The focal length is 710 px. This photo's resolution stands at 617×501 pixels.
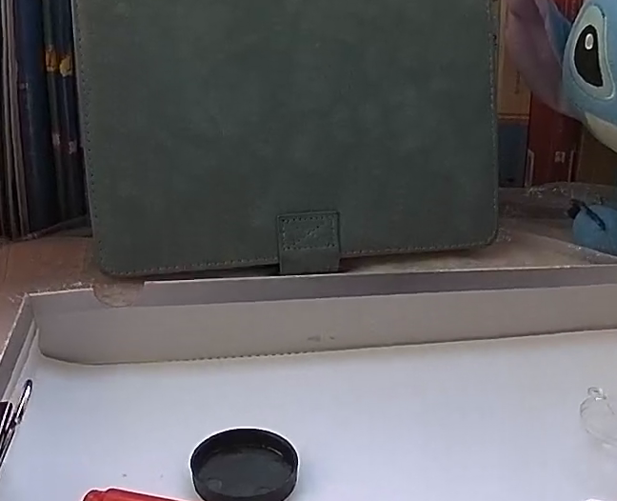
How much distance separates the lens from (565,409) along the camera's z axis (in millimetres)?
257

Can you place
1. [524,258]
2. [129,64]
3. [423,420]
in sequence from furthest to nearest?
[524,258]
[129,64]
[423,420]

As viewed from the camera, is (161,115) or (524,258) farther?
(524,258)

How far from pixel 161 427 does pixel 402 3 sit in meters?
0.241

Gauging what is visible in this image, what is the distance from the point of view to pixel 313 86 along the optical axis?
34.8cm

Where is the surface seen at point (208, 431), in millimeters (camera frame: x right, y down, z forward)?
(-35, 62, 239)

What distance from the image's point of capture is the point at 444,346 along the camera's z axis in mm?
294

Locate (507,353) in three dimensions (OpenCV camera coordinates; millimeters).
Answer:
(84, 42, 289)

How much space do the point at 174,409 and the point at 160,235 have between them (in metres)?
0.119

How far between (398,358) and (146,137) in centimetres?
16.0

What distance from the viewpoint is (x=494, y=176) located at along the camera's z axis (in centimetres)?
37.8

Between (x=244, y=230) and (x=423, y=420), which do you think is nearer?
(x=423, y=420)

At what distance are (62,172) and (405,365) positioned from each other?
0.775 feet

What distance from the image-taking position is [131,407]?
0.250 m

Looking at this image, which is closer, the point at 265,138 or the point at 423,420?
the point at 423,420

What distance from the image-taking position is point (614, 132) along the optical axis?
36.9 cm

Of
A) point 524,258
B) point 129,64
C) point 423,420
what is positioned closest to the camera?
point 423,420

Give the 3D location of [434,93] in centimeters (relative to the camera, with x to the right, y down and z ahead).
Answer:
(6.6, -8.2, 36.1)

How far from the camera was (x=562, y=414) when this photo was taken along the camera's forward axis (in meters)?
0.254

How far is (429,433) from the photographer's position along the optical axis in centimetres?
24.2

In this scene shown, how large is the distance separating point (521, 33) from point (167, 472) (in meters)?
0.334

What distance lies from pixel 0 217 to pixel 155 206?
12.3cm

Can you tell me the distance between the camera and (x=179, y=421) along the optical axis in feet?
0.797
